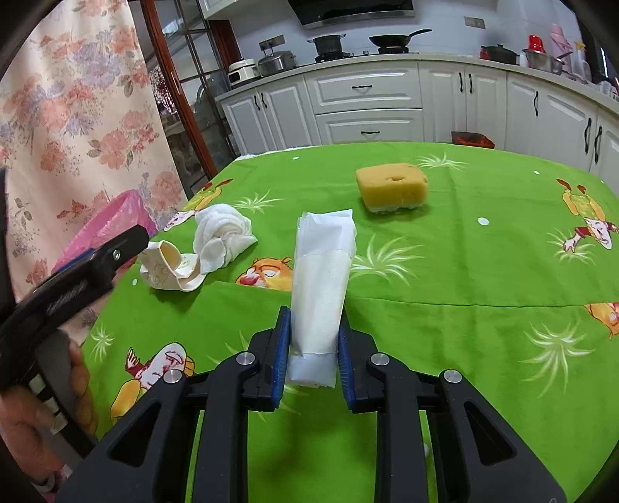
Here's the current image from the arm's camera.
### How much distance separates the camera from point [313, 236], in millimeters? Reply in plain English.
Along the camera's viewing axis, point [313, 236] is 118 millimeters out.

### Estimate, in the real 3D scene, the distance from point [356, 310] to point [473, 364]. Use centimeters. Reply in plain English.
Between point [356, 310] and point [473, 364], the distance is 8.8 centimeters.

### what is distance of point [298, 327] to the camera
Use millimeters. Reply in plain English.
From the viewpoint of this photo, point [298, 327] is 103 millimeters away.

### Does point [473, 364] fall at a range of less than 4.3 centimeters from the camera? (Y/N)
N

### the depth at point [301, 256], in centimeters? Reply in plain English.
Point [301, 256] appears at a camera distance of 11.8 centimeters.

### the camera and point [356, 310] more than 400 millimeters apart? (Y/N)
N

